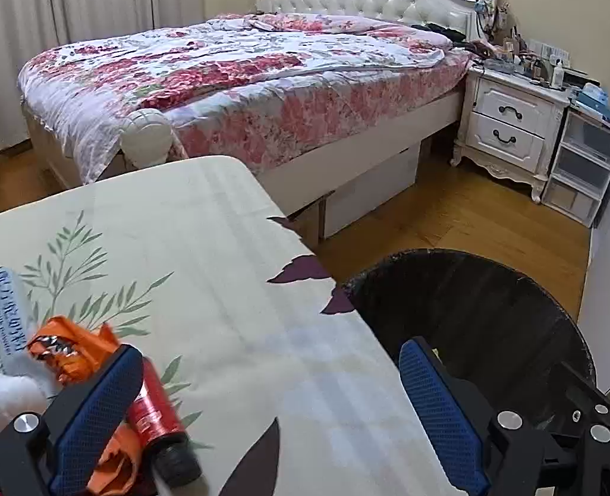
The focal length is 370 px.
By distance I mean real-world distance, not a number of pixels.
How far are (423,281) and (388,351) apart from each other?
8.9 centimetres

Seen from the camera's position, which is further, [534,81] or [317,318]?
[534,81]

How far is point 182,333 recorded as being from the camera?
0.705ft

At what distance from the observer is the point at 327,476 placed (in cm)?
15.3

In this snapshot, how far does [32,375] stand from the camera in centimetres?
16.4

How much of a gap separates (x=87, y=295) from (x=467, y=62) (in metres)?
1.848

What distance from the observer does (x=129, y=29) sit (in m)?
2.315

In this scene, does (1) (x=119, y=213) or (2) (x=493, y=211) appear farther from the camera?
(2) (x=493, y=211)

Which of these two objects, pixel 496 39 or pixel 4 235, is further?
pixel 496 39

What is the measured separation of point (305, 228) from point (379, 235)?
329mm

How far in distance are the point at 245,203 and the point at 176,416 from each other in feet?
0.717

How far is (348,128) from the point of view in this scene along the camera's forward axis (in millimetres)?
1027

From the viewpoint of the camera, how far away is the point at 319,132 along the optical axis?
93.8 cm

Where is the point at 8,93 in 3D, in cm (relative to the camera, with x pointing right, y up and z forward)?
(-212.0, 114.6, 181.3)

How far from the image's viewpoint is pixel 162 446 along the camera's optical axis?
14.1cm

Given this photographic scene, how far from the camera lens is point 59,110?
0.759m

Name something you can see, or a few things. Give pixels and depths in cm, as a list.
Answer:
- blue-grey packet (8,313): 17.1 cm
- white wad (7,394): 11.2 cm
- white nightstand (509,123): 150.4 cm
- table (159,236): 29.1 cm
- red tube (157,414): 15.0 cm
- orange wrapper (69,355): 15.4 cm

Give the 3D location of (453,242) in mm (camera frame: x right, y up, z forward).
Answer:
(576, 20, 1333)
